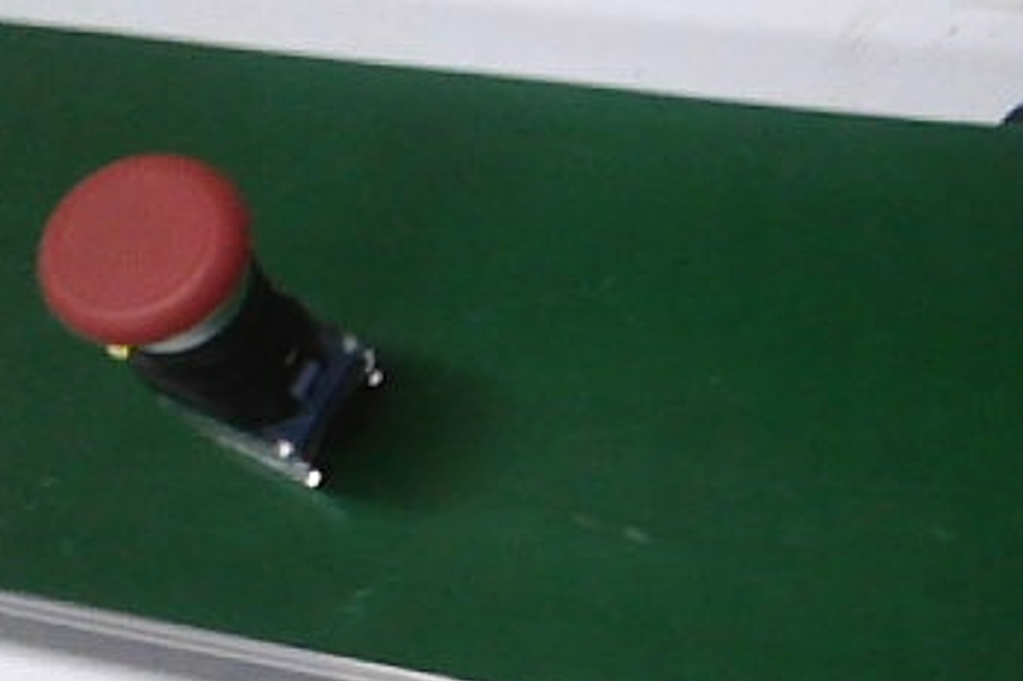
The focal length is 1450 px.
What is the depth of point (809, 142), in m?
0.328
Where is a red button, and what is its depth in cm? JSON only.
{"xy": [145, 252], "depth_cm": 24.0}
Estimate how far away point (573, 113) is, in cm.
34.0
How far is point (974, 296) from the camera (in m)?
0.309
